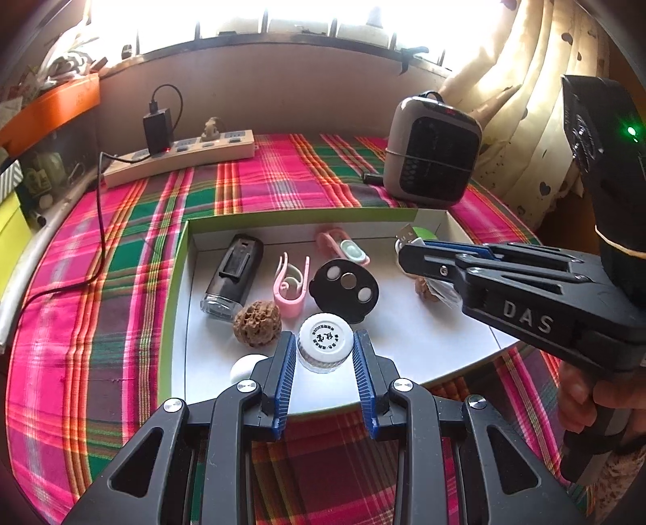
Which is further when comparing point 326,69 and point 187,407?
point 326,69

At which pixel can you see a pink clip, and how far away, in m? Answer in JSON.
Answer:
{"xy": [290, 285], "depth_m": 0.169}

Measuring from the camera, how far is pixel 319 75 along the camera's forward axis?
390mm

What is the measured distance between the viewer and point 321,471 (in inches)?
4.11

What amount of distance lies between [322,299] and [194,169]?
0.929ft

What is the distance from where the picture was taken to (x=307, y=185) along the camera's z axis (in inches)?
11.45

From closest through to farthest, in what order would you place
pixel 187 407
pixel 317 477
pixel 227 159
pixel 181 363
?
1. pixel 187 407
2. pixel 317 477
3. pixel 181 363
4. pixel 227 159

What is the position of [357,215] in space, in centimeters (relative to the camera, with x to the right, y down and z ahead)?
(3.0, -5.0, 20.6)

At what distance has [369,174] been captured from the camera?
317mm

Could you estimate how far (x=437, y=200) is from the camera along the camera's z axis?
28.2cm

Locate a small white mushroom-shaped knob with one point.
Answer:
[247,366]

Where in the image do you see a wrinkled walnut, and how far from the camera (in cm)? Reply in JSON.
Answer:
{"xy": [256, 323], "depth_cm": 13.0}

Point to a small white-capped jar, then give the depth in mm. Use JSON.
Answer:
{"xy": [326, 337], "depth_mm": 114}

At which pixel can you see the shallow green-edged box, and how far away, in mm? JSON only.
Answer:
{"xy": [183, 259], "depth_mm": 157}

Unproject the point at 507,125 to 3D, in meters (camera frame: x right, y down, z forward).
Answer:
(0.467, -0.376, 0.414)

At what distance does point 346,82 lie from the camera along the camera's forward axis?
0.409 metres

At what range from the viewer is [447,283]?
125mm

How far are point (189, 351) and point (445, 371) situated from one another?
0.172 metres

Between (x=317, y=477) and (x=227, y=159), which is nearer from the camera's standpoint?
(x=317, y=477)

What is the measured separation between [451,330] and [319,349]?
0.121m

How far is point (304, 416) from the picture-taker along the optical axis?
10.0cm

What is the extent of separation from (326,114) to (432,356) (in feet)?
1.661
